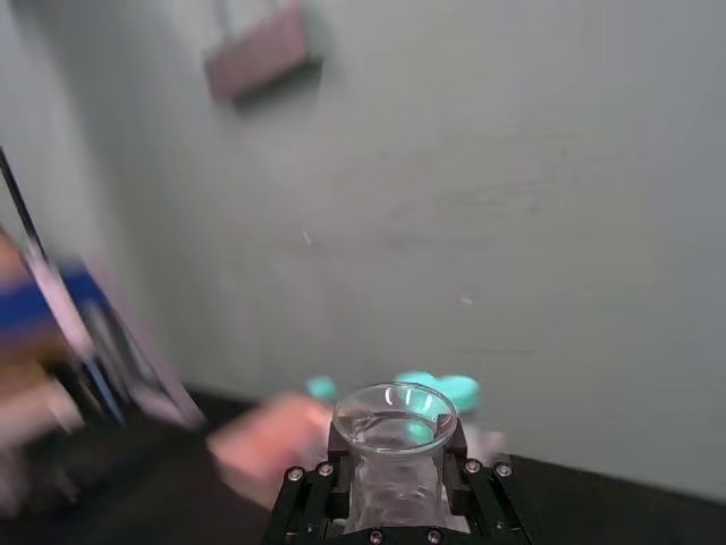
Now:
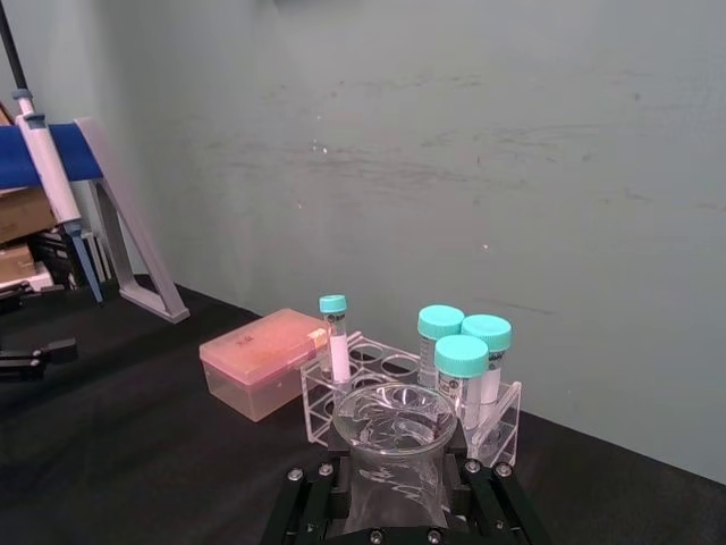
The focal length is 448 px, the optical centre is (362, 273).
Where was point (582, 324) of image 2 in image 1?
[571, 359]
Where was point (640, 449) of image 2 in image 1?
[657, 474]
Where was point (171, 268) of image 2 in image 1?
[178, 368]
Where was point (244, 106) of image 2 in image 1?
[228, 207]
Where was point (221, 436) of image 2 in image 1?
[239, 527]
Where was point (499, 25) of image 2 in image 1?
[437, 109]
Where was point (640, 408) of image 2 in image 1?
[645, 432]
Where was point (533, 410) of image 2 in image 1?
[547, 451]
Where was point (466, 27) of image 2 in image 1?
[409, 115]
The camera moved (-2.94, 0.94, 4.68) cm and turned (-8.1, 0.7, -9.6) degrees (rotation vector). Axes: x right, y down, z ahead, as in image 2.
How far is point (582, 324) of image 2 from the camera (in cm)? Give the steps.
In image 1: (571, 359)
Lens distortion: small
Without the rotation = (571, 359) rotated by (8.1, -0.7, 9.6) degrees = (548, 327)
Disparity in x = 548 − 582 = -34 px
Pixels from centre = 548 − 362 = 186 px
Depth = (focal length × move right − pixels from centre × move ahead) / disparity = (448 × (-2.94) − 186 × 4.68) / (-34) = (-1317.12 − 870.48) / (-34) = -2187.6 / (-34) = 64.3 cm
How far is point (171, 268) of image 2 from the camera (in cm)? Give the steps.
In image 1: (178, 368)
Lens distortion: small
Without the rotation = (178, 368) rotated by (8.1, -0.7, 9.6) degrees = (166, 272)
Disparity in x = 166 − 171 = -5 px, too small to triangulate
Estimated depth ≈ 136.3 cm
